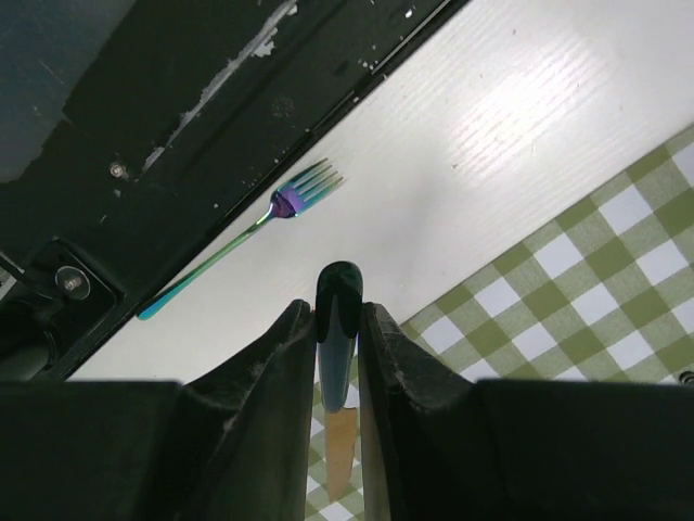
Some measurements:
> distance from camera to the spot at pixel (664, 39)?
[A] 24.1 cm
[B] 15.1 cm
A
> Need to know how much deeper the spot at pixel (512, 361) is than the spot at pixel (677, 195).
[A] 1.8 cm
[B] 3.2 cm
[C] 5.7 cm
C
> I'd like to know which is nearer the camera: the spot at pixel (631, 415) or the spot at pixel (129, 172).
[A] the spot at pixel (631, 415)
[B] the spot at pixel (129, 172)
A
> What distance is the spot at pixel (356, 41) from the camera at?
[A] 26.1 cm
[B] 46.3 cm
A
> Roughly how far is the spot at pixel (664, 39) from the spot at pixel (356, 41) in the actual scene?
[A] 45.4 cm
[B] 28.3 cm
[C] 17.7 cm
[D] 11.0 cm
C
